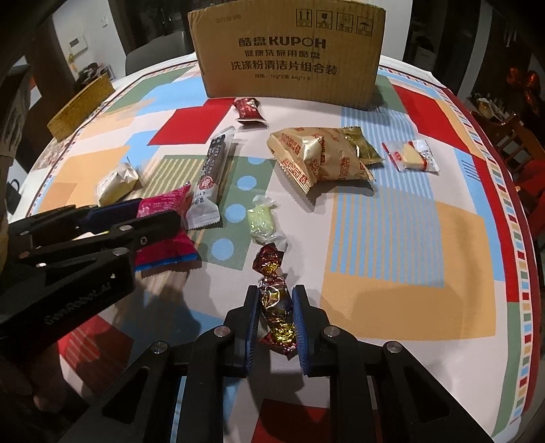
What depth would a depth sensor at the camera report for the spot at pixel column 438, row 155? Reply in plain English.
The depth is 7.3 inches.
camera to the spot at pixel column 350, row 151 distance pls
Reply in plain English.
Roughly 5.8 inches from the viewpoint.
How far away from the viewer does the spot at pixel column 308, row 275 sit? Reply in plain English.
Depth: 5.4 inches.
